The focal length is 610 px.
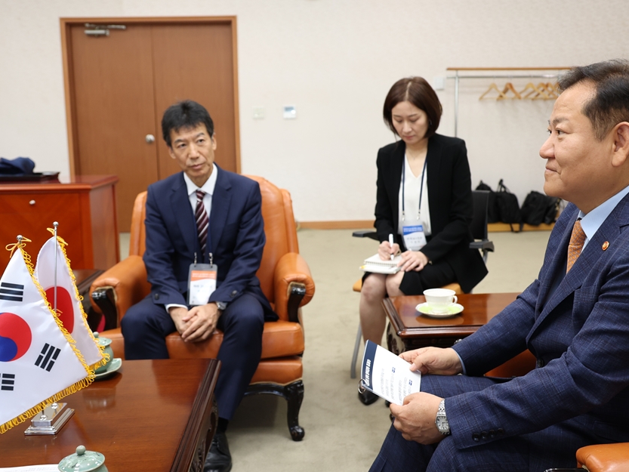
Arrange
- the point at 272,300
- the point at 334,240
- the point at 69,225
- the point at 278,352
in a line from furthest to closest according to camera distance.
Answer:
1. the point at 334,240
2. the point at 69,225
3. the point at 272,300
4. the point at 278,352

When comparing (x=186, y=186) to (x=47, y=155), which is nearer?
(x=186, y=186)

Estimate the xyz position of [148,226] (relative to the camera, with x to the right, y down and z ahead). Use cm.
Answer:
(-70, -4, 260)

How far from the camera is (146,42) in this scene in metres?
6.53

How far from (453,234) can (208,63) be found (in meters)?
4.58

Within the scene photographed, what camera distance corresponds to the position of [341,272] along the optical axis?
507 cm

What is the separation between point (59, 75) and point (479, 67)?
4.47m

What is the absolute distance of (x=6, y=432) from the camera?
57.6 inches

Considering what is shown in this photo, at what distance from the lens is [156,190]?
265cm

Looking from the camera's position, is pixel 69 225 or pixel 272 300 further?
pixel 69 225

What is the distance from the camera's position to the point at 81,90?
6640 mm

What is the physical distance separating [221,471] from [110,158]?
5.28m

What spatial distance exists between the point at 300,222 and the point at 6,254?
3585mm

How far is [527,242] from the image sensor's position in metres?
6.10

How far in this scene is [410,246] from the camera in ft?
9.47

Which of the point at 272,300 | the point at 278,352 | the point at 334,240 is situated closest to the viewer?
the point at 278,352

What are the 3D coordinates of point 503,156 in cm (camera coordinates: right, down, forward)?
(213, -89, 681)

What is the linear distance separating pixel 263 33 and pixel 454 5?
205cm

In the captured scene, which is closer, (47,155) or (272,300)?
(272,300)

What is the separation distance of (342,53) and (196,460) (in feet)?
18.6

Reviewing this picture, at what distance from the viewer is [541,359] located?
1464 millimetres

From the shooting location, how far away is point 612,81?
1223 mm

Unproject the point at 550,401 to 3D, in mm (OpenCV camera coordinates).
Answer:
(475, 333, 1216)
